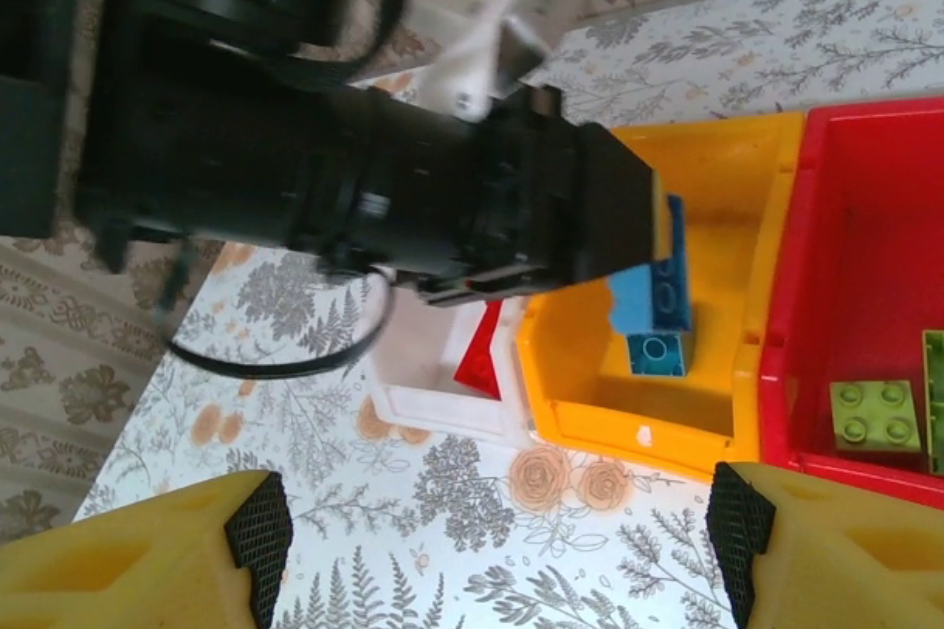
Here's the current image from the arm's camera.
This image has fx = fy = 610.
The correct sideways move for the gripper to avoid the red container near 881,256 is to the left.
Of the lime green lego near 875,415 and the yellow bin near 732,168, the object located farther from the end-effector's fingertips is the yellow bin.
